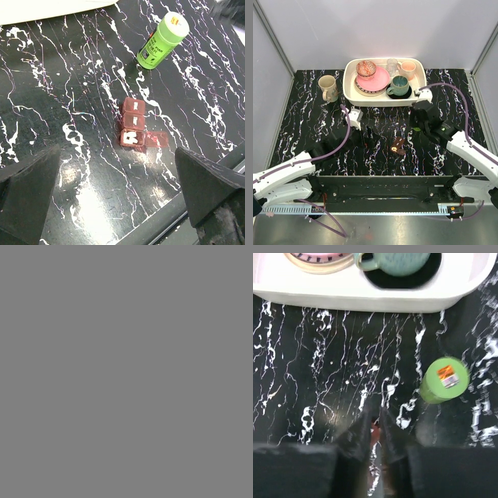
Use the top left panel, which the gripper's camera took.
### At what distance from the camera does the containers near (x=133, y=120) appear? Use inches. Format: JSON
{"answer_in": 13.6}

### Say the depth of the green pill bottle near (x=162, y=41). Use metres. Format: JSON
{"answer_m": 0.342}

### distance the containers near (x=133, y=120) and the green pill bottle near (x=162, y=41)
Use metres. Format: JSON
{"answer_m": 0.145}

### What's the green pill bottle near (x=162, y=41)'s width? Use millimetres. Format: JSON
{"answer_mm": 48}

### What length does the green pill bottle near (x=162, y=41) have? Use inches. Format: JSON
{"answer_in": 4.6}

